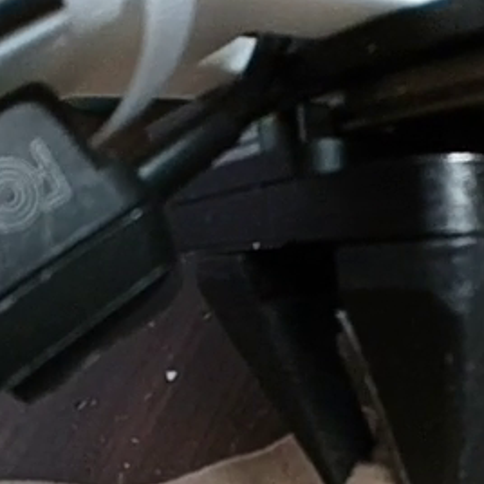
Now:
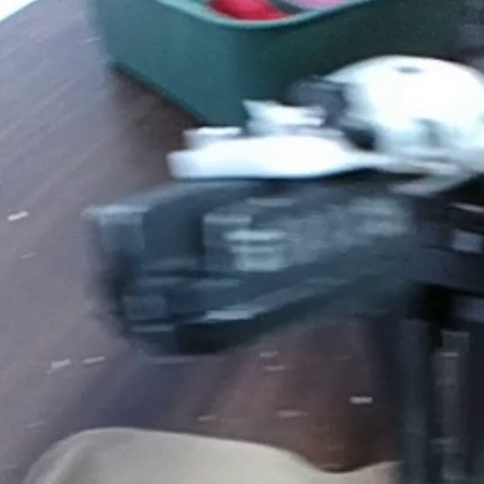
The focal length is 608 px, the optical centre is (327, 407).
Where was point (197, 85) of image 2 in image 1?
hidden
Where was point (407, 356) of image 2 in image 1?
moved
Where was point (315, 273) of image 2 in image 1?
moved
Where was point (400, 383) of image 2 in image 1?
moved
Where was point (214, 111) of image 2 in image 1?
hidden
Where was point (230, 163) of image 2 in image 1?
moved
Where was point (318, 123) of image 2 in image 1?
moved
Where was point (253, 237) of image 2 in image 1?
moved
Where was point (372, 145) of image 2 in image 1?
moved
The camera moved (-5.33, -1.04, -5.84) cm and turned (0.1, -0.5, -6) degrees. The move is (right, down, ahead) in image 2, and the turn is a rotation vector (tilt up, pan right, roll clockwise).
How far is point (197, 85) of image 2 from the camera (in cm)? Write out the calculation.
In image 1: hidden, so can't triangulate
Depth by eye: about 29.4 cm
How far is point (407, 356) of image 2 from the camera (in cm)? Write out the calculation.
In image 1: it moved, so can't triangulate
Depth by eye: about 15.6 cm
